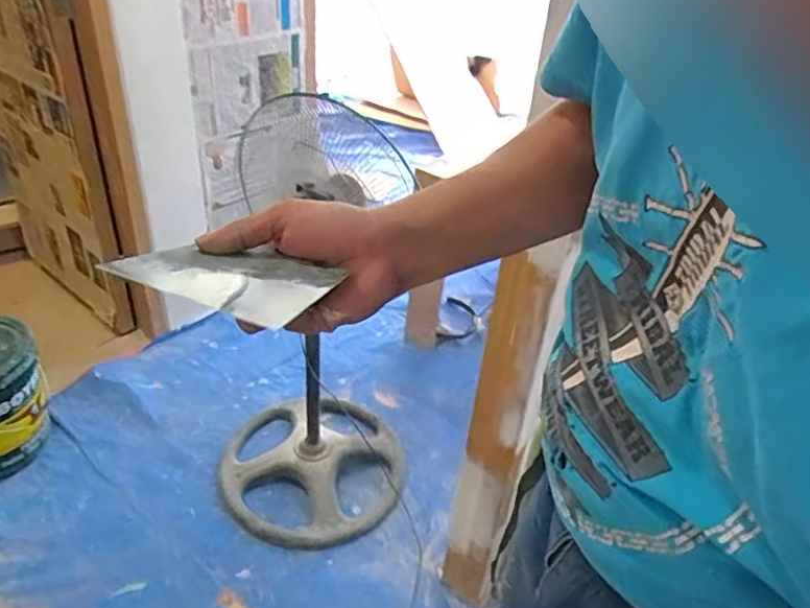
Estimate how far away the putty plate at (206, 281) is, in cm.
38.3
